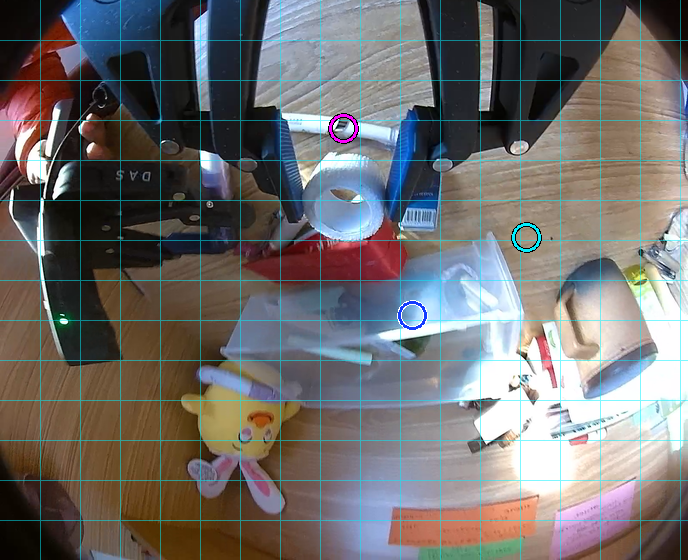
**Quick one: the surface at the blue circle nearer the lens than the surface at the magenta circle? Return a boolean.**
False

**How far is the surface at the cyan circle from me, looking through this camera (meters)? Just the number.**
0.176

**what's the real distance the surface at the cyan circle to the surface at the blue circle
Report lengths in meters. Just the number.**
0.119

